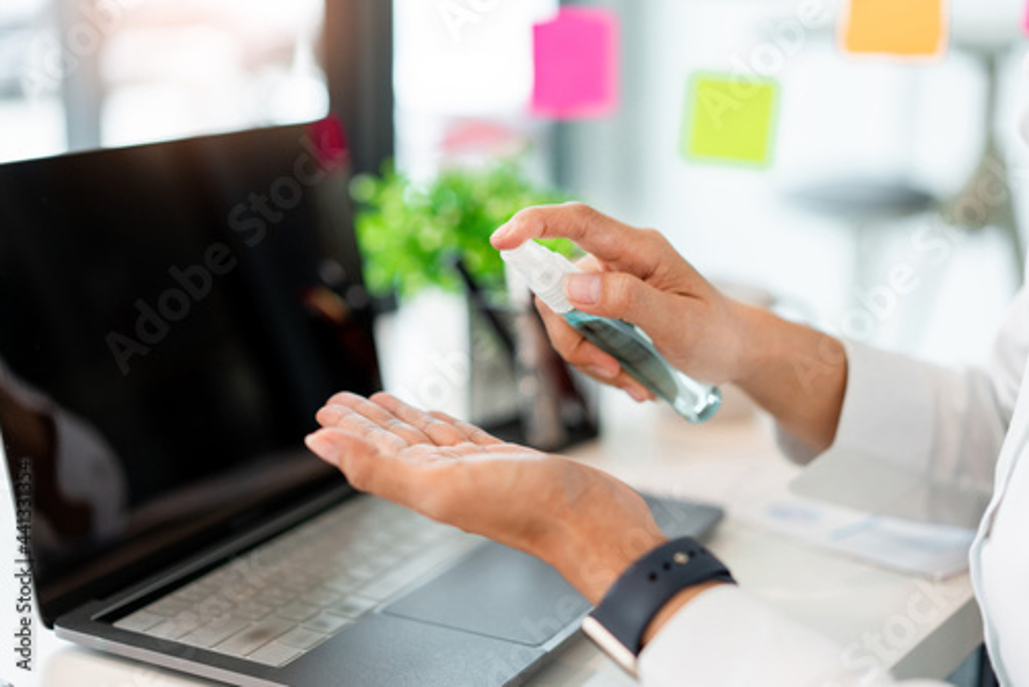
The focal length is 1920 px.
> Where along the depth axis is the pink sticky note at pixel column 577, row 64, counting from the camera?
about 56.0 inches
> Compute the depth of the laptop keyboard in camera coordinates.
about 40.2 inches
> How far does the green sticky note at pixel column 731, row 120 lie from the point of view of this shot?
about 52.5 inches
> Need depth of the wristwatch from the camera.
about 34.1 inches
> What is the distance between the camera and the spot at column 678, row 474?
about 47.6 inches
